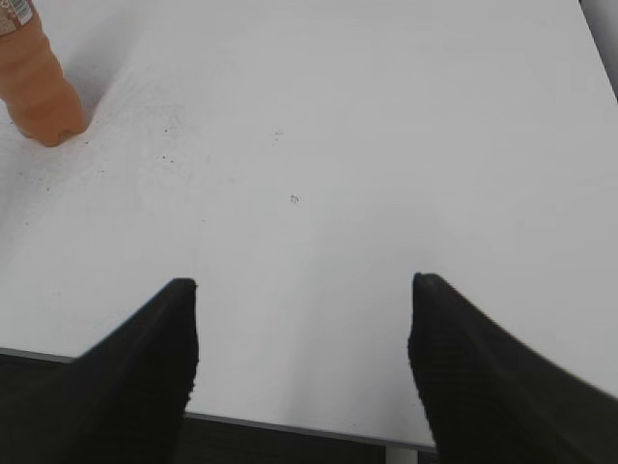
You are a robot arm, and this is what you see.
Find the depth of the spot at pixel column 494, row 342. 8.6 centimeters
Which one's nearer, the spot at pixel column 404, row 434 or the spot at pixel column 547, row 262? the spot at pixel column 404, row 434
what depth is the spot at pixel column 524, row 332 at 34.8 centimeters
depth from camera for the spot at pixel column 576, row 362 33.6 centimeters
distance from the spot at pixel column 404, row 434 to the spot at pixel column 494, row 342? 25.1 centimeters
